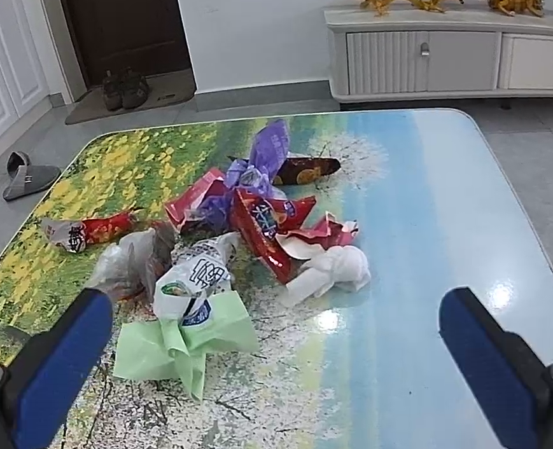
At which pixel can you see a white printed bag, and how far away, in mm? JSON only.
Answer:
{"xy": [192, 278], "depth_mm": 276}

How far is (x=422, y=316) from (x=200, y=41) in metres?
1.567

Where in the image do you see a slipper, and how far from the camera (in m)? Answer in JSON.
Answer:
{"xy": [27, 177], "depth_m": 1.370}

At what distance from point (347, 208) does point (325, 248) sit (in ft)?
0.264

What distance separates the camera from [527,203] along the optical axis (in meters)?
0.984

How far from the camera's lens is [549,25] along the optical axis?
106.4 cm

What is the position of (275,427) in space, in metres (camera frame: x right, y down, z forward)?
(-0.001, 0.134, 0.232)

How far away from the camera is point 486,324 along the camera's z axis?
86mm

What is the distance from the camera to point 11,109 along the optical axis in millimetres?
1773

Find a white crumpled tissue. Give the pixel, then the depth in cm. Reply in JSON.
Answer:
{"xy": [333, 272], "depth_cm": 29.6}

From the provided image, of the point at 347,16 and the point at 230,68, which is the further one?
the point at 230,68

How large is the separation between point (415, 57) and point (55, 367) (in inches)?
54.22

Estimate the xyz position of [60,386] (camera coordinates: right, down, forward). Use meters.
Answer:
(-0.050, 0.040, 0.077)

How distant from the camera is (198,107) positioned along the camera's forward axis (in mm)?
1724

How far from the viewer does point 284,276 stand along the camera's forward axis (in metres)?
0.309

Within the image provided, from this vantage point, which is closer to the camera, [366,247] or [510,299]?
[510,299]

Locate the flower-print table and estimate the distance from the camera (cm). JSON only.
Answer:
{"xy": [410, 205], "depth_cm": 37.2}

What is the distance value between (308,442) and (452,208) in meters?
0.258

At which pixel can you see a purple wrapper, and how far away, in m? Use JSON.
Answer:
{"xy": [265, 151], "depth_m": 0.358}

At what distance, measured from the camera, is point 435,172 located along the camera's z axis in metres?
0.404

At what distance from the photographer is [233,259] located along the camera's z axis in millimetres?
334

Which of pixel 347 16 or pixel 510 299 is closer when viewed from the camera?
pixel 510 299
